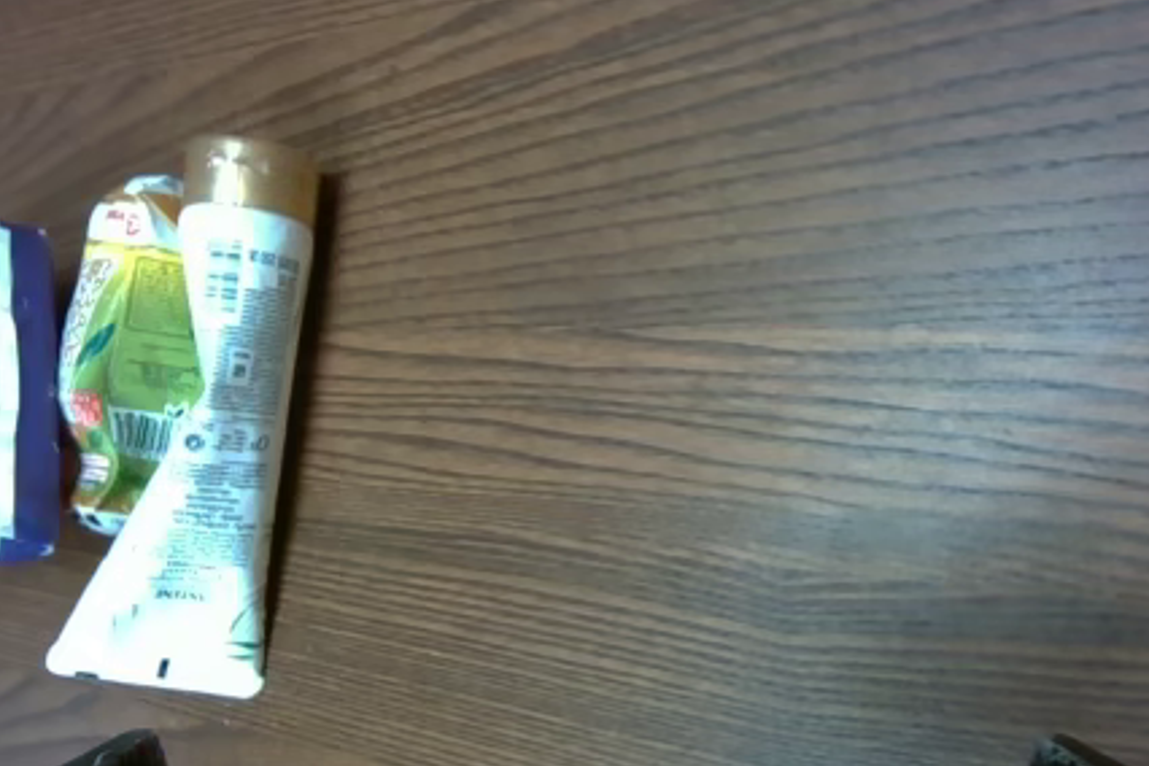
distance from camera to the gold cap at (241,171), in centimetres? About 30.9 cm from the camera.
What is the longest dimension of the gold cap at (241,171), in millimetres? Around 45 mm, longest side.
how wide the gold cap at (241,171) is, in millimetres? About 24 mm.
